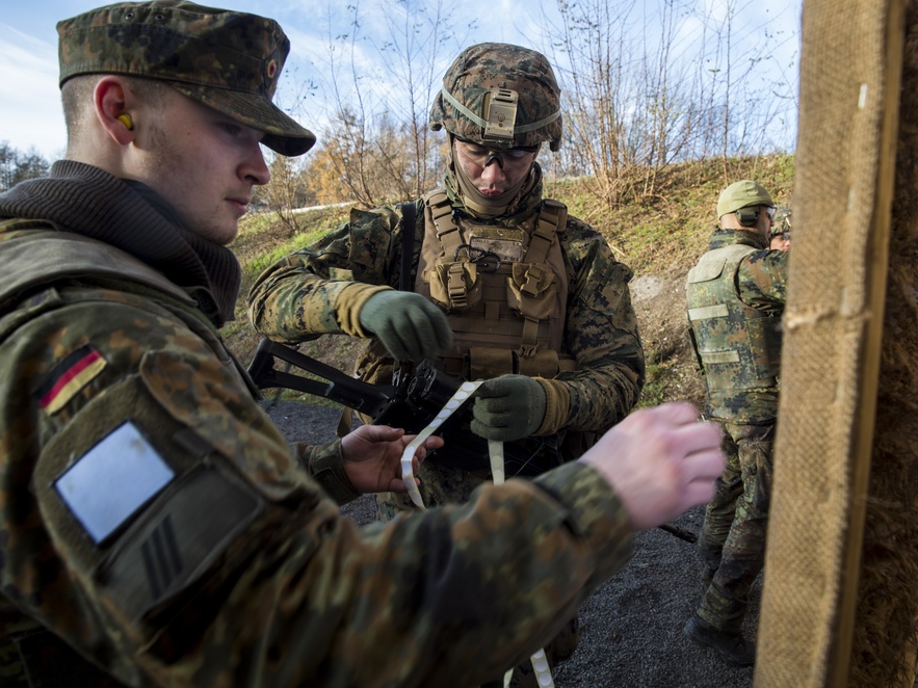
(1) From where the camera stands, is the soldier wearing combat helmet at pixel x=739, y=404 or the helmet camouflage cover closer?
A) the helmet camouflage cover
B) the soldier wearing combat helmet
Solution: A
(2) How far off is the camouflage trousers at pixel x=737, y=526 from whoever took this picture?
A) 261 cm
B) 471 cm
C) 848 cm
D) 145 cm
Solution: A
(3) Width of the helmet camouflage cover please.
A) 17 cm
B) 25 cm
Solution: B
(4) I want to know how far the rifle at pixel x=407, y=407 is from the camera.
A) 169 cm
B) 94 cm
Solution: A
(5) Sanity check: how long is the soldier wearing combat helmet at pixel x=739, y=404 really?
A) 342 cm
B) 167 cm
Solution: B
